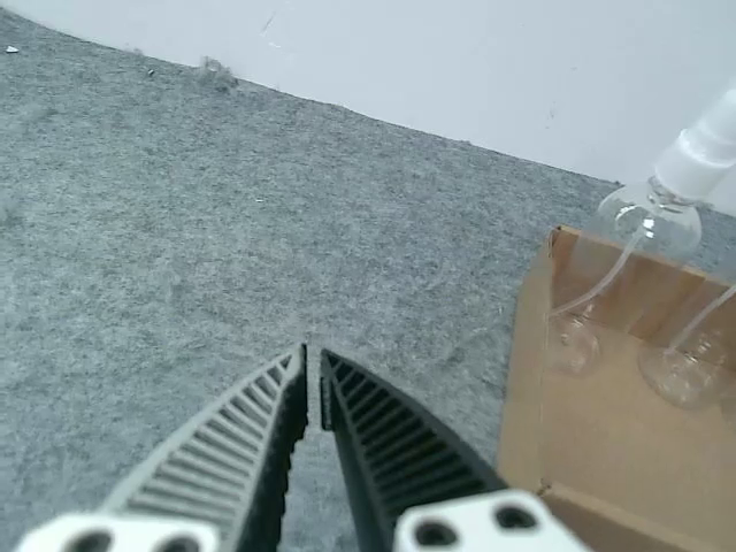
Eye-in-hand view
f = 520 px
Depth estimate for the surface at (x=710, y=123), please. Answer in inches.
7.2in.
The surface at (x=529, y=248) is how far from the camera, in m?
I'd estimate 0.335m.
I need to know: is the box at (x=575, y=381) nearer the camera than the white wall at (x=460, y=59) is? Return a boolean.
true
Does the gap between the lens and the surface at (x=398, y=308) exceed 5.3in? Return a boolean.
true
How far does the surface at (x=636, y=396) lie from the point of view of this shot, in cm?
Close to 26.6cm.
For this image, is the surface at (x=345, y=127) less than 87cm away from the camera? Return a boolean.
true
